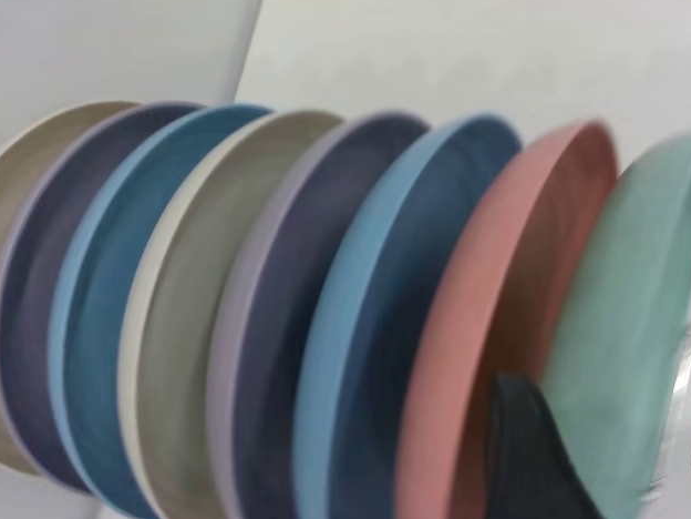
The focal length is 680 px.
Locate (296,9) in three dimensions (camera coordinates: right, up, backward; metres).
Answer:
(-0.035, 0.177, -0.487)

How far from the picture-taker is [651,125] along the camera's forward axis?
1.216 ft

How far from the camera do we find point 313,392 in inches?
7.99

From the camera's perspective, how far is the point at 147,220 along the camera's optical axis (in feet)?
0.872

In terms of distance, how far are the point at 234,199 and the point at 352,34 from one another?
0.245 m

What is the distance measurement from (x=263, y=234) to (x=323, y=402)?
5.9 cm

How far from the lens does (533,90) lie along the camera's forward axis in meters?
0.403

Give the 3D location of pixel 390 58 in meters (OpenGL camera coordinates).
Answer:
(0.029, 0.132, -0.448)

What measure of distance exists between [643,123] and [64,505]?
0.455 metres

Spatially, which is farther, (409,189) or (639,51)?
(639,51)

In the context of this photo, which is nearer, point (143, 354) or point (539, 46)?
point (143, 354)

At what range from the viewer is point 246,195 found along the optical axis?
0.870 ft

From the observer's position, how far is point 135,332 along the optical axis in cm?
23.2

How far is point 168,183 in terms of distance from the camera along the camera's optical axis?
271mm

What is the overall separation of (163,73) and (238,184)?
0.748 feet

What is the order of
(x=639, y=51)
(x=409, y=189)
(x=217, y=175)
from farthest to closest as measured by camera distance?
1. (x=639, y=51)
2. (x=217, y=175)
3. (x=409, y=189)

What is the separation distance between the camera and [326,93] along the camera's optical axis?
463 mm

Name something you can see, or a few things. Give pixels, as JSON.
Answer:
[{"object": "green plate", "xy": [626, 338]}]
